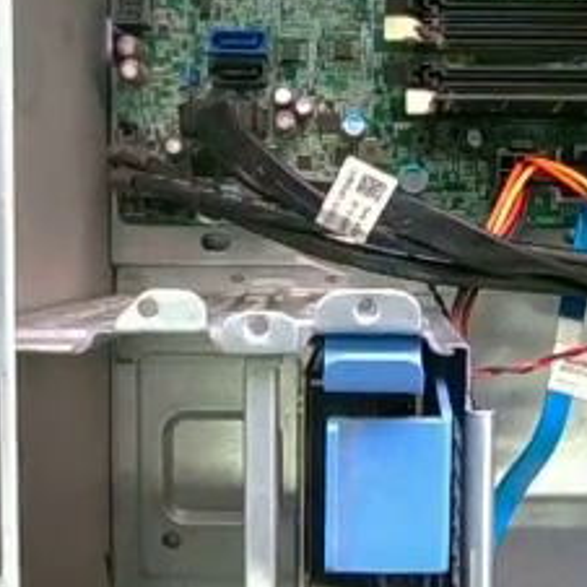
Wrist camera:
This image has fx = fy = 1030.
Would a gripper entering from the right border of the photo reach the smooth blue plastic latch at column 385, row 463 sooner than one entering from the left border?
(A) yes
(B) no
(A) yes

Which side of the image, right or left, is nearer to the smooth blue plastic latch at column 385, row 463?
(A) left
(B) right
(B) right

